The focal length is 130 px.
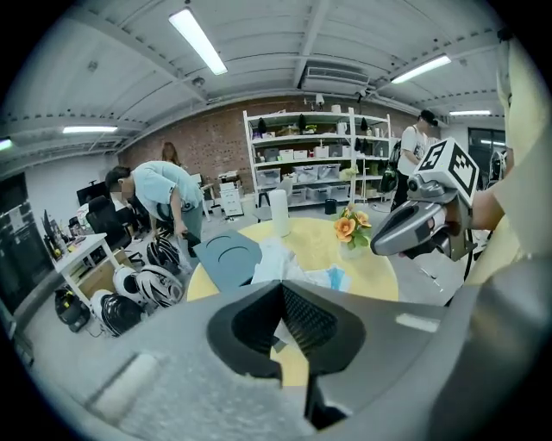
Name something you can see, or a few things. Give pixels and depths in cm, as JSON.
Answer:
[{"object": "box", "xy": [228, 258], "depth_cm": 30.3}, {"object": "person", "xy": [163, 194], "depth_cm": 72.2}]

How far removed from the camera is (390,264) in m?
0.286

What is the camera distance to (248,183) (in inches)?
115.96

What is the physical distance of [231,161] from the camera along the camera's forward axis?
108.74 inches

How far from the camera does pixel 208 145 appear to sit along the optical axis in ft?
8.543

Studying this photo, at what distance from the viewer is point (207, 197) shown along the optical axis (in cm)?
295.5

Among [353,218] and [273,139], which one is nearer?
[353,218]

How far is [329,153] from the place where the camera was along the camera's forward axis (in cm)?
233.8

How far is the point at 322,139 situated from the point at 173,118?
3.555 meters

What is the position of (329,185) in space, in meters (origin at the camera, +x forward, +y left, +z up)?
(2.536, -1.065, 0.662)

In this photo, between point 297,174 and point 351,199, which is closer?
point 297,174

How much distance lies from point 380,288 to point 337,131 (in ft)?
9.882

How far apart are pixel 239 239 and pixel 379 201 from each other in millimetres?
3485

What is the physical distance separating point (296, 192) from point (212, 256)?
2.276 m

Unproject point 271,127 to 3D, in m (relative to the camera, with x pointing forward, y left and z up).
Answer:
(2.441, 0.146, 1.932)

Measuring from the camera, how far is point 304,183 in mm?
2346

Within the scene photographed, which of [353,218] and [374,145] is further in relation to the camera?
[374,145]

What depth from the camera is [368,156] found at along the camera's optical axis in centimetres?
244.3
